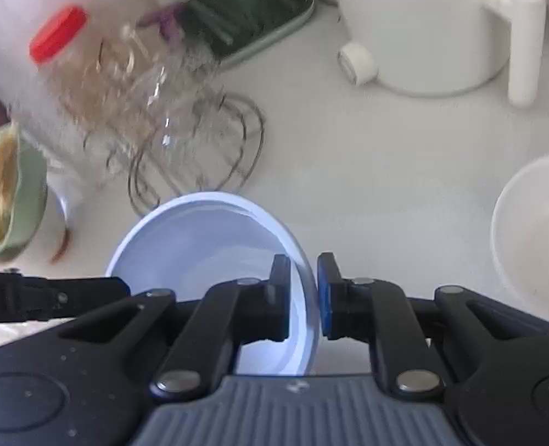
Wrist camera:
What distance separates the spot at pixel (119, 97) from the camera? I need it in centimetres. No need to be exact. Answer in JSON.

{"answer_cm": 38}

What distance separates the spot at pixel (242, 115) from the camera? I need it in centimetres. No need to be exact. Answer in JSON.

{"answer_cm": 43}

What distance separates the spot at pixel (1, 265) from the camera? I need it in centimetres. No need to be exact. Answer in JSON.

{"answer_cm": 39}

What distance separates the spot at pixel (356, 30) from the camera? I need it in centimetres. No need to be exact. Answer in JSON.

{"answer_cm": 32}

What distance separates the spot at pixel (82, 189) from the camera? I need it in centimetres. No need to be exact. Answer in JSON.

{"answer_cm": 49}

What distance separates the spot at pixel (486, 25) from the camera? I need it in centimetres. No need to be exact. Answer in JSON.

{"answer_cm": 26}

